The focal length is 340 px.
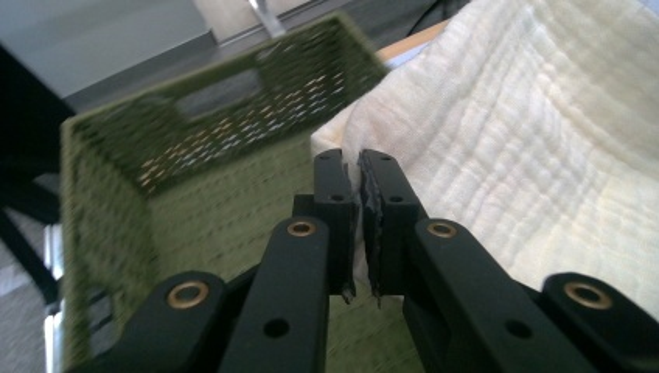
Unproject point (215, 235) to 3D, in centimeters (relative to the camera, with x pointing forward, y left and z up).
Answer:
(33.1, 11.2, -4.8)

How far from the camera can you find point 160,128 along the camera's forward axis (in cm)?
31.9

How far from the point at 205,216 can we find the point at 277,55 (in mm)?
174

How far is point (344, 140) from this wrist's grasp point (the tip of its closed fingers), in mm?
28

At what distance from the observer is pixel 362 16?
159.3 cm

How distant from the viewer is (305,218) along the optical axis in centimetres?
8.0

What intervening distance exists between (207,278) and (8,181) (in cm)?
133.9

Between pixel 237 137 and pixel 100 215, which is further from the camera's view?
pixel 237 137

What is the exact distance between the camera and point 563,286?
0.202ft

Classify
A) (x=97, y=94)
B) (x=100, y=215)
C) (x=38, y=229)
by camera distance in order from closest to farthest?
(x=100, y=215)
(x=38, y=229)
(x=97, y=94)

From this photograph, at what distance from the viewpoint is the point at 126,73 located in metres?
1.447

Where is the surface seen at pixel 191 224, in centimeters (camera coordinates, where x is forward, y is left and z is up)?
(34.1, 14.0, -3.8)

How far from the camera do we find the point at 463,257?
66 millimetres

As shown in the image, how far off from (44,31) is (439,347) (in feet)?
5.513

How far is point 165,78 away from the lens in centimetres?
150.5

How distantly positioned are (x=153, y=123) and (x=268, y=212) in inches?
5.31

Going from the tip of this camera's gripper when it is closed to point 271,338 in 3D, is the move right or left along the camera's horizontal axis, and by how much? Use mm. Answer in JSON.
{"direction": "left", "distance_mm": 19}

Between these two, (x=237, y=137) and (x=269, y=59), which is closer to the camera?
(x=269, y=59)

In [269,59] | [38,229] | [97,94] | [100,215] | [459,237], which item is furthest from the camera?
[97,94]

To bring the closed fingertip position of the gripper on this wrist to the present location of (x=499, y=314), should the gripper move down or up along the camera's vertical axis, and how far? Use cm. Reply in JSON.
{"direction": "down", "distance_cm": 1.8}

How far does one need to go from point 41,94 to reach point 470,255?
1201mm

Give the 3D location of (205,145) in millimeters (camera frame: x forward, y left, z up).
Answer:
(359, 132, 44)

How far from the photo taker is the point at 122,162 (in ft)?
1.084

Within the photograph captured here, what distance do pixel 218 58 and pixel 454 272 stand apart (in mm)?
1652

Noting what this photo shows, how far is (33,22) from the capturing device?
46.88 inches

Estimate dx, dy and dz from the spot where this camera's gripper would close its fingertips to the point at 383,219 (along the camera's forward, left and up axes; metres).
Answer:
(-0.028, -0.003, -0.006)
